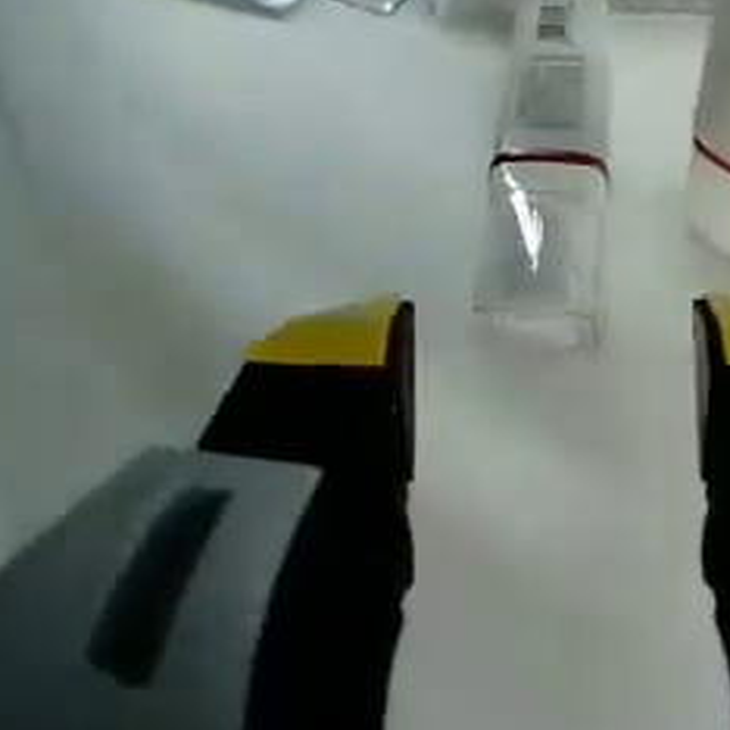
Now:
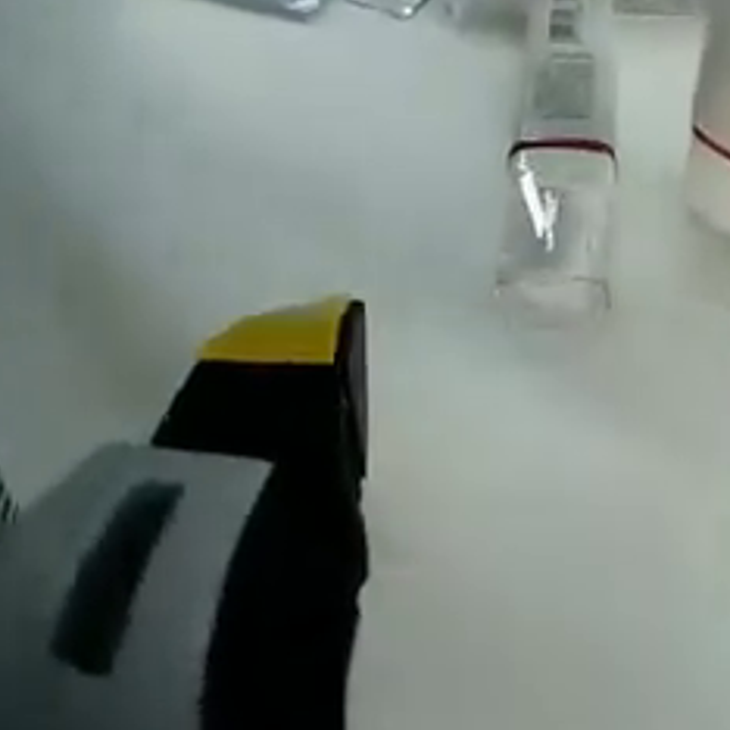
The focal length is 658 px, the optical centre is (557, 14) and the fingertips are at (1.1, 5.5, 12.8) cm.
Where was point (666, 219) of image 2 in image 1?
[662, 240]
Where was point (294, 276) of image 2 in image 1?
[270, 288]
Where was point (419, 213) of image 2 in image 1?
[394, 227]
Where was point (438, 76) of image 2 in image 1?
[418, 77]
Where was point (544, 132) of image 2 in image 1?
[528, 144]
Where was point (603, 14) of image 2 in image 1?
[597, 12]
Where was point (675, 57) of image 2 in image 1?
[676, 61]
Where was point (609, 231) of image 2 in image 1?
[599, 252]
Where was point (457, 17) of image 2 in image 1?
[439, 14]
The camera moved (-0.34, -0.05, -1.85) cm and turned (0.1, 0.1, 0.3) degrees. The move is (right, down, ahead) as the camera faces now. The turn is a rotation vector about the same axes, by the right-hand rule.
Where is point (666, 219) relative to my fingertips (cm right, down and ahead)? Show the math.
Same point in image 1: (662, 240)
Lens distortion: small
Corrected for the turn = (662, 240) rotated by (-0.1, -0.1, -0.3) degrees = (662, 241)
Shift in y = 241 - 219 = 22 px
Pixels from centre = 241 - 14 = 227 px
Depth = (focal length * move down - pixels from centre * move ahead) / shift = (658 * (-0.05) - 227 * (-1.85)) / 22 = (-32.9 - (-419.95)) / 22 = 387.05 / 22 = 17.6 cm
Right of the camera ~ 3.0 cm
Down from the camera ~ 5.8 cm
From the fingertips = (right, down, depth) - fingertips = (3.0, 5.8, 17.6) - (1.1, 5.5, 12.8) = (1.9, 0.3, 4.8) cm
Would the fingertips close on that exact spot? no
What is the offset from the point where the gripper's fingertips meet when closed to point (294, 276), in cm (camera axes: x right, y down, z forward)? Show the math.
Same point in image 1: (270, 288)
Lens distortion: too large to triangulate
Depth ~ 16.5 cm
Right of the camera ~ -7.4 cm
Down from the camera ~ 7.4 cm
From the fingertips = (right, down, depth) - fingertips = (-7.4, 7.4, 16.5) - (1.1, 5.5, 12.8) = (-8.5, 1.9, 3.7) cm
Would the fingertips close on that exact spot? no
